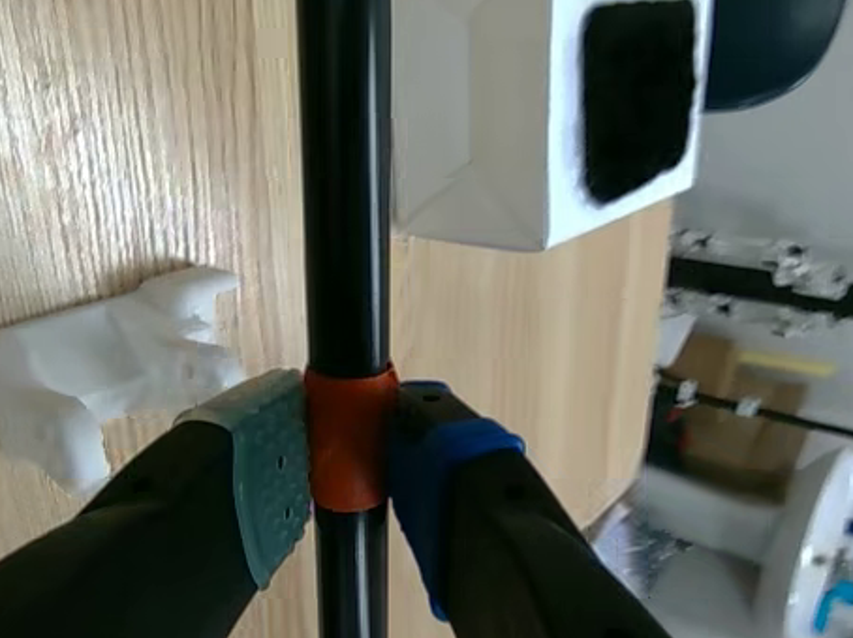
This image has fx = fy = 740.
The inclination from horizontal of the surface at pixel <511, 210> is 89 degrees.
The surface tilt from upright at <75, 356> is 45 degrees.
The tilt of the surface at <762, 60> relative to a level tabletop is 67 degrees.
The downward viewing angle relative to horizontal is 38 degrees.
